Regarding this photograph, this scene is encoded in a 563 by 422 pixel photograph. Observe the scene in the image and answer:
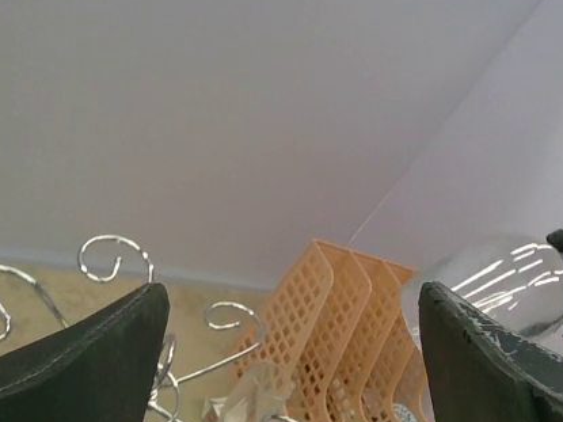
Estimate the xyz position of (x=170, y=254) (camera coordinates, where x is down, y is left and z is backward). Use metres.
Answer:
(0.079, 0.202, -0.988)

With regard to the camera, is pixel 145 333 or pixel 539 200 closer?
pixel 145 333

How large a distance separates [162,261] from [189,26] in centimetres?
44.6

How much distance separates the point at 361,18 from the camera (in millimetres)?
822

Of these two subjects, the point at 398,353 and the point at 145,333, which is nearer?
the point at 145,333

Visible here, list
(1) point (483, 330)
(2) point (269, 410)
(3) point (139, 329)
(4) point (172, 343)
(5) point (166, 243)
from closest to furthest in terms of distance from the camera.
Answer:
(1) point (483, 330)
(3) point (139, 329)
(2) point (269, 410)
(4) point (172, 343)
(5) point (166, 243)

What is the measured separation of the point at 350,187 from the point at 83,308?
0.553m

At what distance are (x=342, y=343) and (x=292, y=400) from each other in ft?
0.467

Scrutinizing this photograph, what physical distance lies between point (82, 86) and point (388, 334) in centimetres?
62.2

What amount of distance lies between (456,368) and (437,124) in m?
1.028

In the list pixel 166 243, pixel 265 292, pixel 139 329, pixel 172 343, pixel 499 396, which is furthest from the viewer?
pixel 265 292

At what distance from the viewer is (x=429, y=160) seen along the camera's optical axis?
109.1 cm

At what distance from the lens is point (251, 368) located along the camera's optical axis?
765 mm

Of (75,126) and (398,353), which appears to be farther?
(398,353)

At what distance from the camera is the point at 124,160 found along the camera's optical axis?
81.7cm

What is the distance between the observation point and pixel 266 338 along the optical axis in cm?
82.1

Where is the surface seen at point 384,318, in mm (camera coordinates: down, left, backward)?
(174, -168, -852)

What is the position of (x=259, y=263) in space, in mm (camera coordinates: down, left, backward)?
(111, 44, -1123)

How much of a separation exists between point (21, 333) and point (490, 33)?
92.2cm

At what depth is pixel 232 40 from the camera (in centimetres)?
75.7

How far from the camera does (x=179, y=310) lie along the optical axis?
939 millimetres

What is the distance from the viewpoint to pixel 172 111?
0.797m

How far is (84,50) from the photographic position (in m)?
0.687
